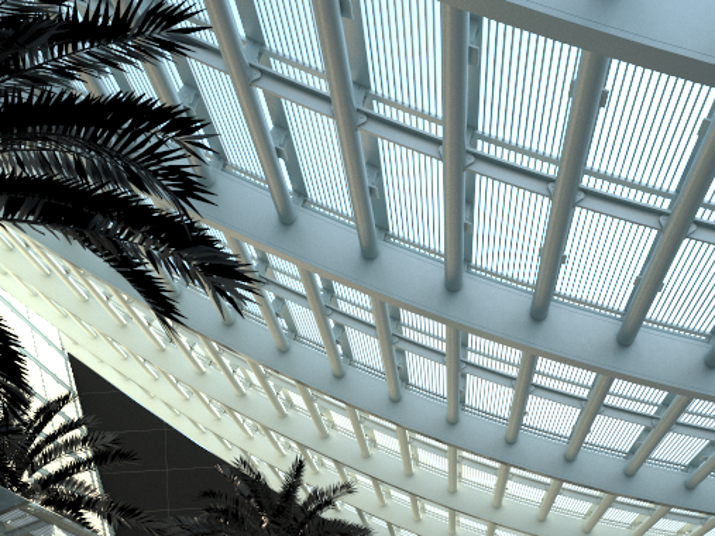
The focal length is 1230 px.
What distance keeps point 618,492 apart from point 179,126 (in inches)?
467

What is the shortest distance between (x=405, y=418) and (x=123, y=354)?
14.8 meters

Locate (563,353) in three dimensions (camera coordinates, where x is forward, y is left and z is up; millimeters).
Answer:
(13100, -2163, -858)

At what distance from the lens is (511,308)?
13.3 meters

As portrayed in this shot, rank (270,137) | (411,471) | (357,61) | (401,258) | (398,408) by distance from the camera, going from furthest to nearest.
(411,471) → (398,408) → (401,258) → (270,137) → (357,61)

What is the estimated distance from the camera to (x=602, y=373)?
13.2 meters

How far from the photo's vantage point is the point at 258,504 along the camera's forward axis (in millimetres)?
25516

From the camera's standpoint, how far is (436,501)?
24.8 metres

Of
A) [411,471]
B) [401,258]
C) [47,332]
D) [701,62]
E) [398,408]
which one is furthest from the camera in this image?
[47,332]

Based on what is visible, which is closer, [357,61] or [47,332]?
[357,61]

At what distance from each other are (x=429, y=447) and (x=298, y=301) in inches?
249

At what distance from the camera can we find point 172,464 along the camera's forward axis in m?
38.4

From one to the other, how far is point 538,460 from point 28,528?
492 inches

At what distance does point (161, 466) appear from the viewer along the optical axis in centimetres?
3840

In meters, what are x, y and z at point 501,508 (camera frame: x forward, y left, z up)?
(24.60, -2.88, -4.73)

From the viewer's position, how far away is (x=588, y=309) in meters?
13.3

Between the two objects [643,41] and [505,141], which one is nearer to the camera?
[643,41]

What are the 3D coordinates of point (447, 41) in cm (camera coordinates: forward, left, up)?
(885, -62, 146)

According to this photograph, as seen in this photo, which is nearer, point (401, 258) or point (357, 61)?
point (357, 61)

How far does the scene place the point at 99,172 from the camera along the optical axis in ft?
31.5

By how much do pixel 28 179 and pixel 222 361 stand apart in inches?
624

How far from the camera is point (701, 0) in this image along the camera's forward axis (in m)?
7.47

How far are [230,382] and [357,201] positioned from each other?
13.2m
